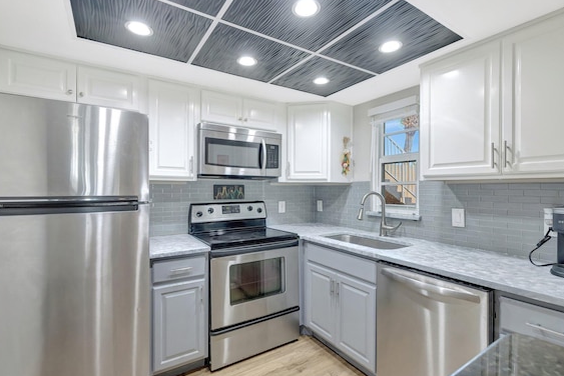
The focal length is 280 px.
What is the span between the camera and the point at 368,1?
132cm

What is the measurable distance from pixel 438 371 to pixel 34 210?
216 centimetres

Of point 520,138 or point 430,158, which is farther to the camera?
point 430,158

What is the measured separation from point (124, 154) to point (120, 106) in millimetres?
690

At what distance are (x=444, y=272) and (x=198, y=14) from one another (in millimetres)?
1808

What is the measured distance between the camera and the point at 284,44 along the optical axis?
1717mm

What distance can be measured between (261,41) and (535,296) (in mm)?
1840

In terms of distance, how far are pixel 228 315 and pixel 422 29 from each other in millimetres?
2222

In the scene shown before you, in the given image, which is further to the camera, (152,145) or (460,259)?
(152,145)

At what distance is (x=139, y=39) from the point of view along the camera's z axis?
1.67 meters

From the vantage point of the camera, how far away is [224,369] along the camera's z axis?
2.05 meters

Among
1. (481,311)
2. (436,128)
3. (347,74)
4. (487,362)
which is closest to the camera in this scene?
(487,362)

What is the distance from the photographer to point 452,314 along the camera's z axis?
1365 millimetres

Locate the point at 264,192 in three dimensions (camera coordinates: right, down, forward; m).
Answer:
(-0.18, 0.05, 3.00)

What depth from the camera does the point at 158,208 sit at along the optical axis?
96.9 inches

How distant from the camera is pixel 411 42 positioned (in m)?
1.65

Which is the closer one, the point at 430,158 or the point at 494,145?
the point at 494,145

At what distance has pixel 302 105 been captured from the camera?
2.81 metres

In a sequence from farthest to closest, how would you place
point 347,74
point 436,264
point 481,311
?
point 347,74 > point 436,264 > point 481,311

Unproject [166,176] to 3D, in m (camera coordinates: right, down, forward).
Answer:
(-0.89, -0.09, 2.21)

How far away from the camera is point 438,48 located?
1699 millimetres

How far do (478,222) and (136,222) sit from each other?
2.18m

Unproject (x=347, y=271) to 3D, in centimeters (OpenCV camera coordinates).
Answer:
(48, 61, 201)
